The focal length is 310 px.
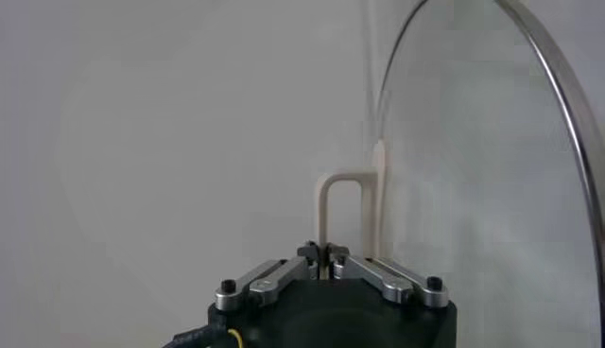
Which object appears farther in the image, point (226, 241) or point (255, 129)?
point (226, 241)

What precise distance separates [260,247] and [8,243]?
509 mm

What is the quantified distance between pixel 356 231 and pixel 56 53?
644mm

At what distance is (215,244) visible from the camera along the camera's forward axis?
2.097 feet

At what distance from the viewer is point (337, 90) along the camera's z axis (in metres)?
0.569

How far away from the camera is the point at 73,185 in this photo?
60.3 cm

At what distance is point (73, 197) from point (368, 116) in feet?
1.955

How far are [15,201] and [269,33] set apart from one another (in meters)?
0.595

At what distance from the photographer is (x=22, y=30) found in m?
0.539

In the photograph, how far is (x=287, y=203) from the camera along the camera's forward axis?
619 millimetres

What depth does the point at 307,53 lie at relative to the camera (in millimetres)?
555

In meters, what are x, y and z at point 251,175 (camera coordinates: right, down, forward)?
(-0.104, -0.003, 0.606)

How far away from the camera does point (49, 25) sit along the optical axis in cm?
53.7

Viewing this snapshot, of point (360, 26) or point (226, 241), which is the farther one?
point (226, 241)

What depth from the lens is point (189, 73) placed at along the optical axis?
0.562m

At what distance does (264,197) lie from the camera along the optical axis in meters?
0.616

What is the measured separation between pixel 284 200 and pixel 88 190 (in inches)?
15.22

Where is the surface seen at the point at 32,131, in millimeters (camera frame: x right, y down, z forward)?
(-513, -85, 578)

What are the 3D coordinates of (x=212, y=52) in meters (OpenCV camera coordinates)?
(-0.167, -0.223, 0.554)

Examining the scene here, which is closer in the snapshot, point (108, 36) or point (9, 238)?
point (108, 36)

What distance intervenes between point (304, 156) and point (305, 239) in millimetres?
171
